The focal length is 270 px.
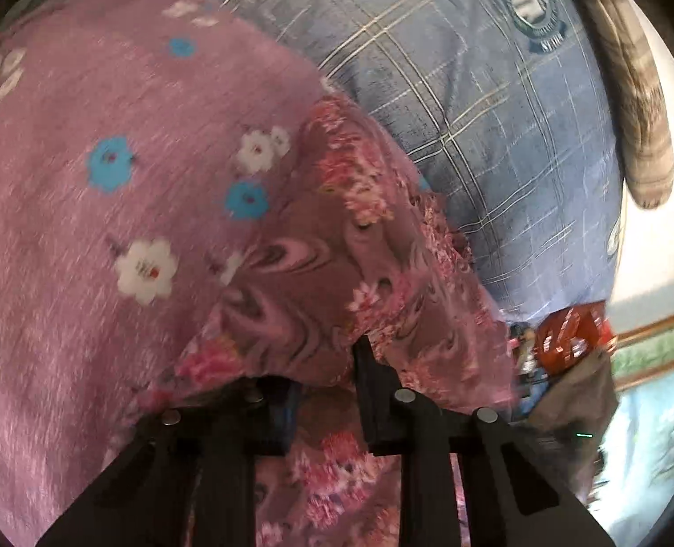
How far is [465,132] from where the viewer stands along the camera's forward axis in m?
0.253

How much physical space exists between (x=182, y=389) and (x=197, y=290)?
37 mm

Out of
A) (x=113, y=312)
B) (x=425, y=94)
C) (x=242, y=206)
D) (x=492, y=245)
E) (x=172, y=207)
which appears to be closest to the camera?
(x=113, y=312)

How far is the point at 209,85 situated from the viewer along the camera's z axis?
109 mm

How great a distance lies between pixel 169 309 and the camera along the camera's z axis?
0.083 meters

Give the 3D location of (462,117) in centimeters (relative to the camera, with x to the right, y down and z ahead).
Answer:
(13.8, -17.0, 24.2)

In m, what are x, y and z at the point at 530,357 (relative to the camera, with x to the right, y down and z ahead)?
(0.486, 0.209, 0.539)

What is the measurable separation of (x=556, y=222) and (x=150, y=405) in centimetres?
52.4

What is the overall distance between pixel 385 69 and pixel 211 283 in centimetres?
25.3

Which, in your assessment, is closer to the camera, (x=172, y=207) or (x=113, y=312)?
(x=113, y=312)

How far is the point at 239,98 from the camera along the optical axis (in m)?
0.124

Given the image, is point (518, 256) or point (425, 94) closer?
point (425, 94)

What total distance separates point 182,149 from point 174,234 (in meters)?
0.040

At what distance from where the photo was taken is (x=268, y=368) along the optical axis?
0.283ft

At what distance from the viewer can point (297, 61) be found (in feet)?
0.584

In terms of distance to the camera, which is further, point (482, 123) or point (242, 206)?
point (482, 123)

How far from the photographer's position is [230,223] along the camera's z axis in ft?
0.359

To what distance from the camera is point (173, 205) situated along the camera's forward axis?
90 millimetres

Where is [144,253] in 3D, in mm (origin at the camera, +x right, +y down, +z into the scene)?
(-67, -7, 79)

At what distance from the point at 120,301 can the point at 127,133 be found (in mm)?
68

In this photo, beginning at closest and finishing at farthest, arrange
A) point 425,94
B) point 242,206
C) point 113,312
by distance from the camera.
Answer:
1. point 113,312
2. point 242,206
3. point 425,94

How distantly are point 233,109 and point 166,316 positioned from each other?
11.0cm

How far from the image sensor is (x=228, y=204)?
0.110 meters
